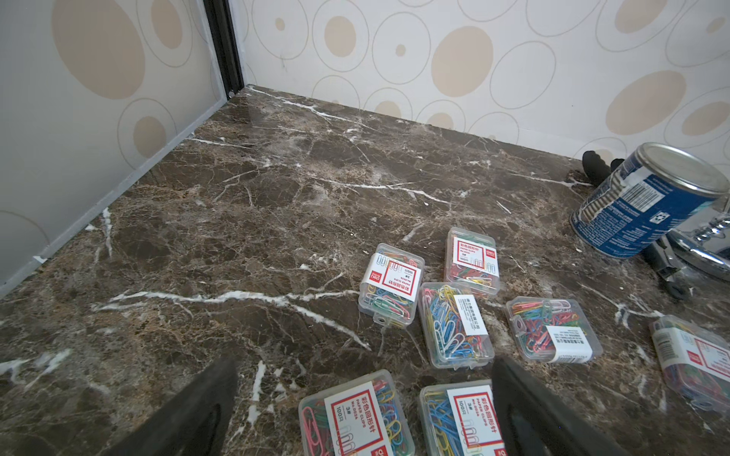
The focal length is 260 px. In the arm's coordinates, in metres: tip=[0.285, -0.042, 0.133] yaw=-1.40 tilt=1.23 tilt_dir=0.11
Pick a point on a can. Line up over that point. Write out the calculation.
Can: at (662, 186)
Going straight down, the gripper lands at: (338, 420)
Gap right in the image: about 0.331 m
Gap up in the image: about 0.188 m
Image right, in the arm's axes = (cos(yaw), sin(yaw)) = (cos(-1.40), sin(-1.40)) = (0.170, -0.985)
Image up, in the arm's axes = (-sin(yaw), cos(yaw)) = (0.985, 0.170)
Move = gap right * image right + gap up * image up = 0.331 * (0.170, -0.985) + 0.188 * (0.985, 0.170) = (0.241, -0.294) m
New position = tip + move = (0.285, -0.042) + (0.241, -0.294) = (0.526, -0.336) m
Distance to move = sqrt(0.241^2 + (-0.294)^2) = 0.380 m
Lined up before the move (within 0.02 m)? 0.380 >= 0.02, so no
